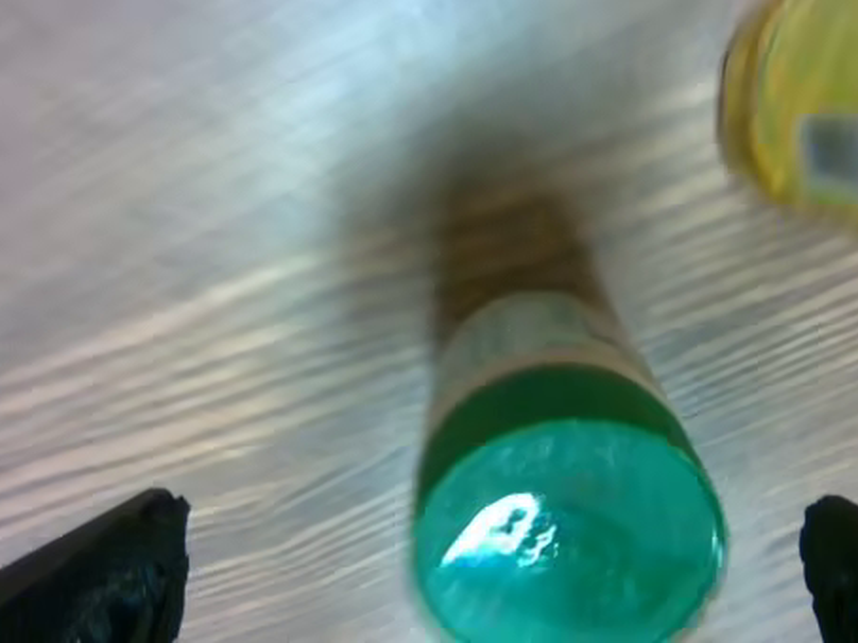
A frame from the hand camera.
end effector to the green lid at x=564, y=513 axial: 0.02 metres.
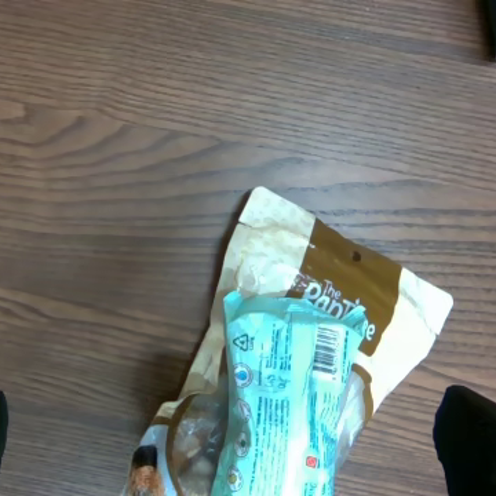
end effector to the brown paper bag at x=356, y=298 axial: 0.16 metres.
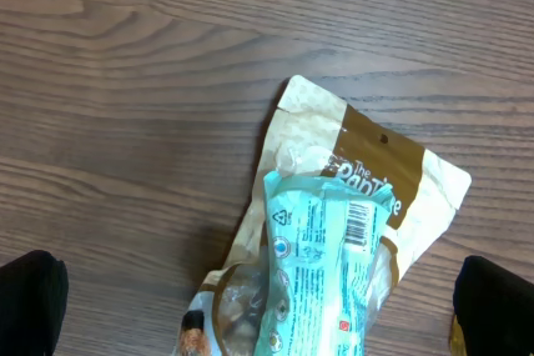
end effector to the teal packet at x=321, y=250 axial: 0.11 metres.
